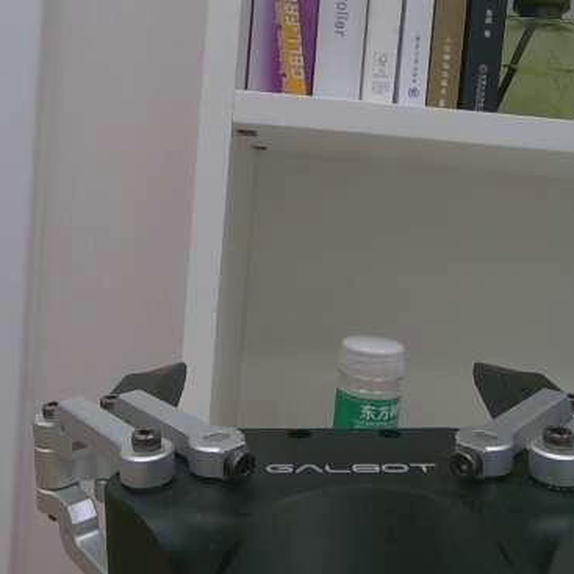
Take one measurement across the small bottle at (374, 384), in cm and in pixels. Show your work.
Actual size ≈ 3.7 cm
Endpoints: (338, 380), (400, 387)
Size in pixels = √((400 − 338)² + (387 − 380)²) = 62 px
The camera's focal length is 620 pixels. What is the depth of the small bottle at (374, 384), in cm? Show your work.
Distance from the camera = focal length × actual size ÷ size in pixels = 620 × 3.7 ÷ 62 = 37.0 cm
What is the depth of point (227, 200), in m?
0.349
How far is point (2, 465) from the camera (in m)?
0.593
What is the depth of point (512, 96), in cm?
45.7
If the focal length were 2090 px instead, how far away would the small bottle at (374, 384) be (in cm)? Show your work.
Distance from the camera = focal length × actual size ÷ size in pixels = 2090 × 3.7 ÷ 62 = 124.7 cm
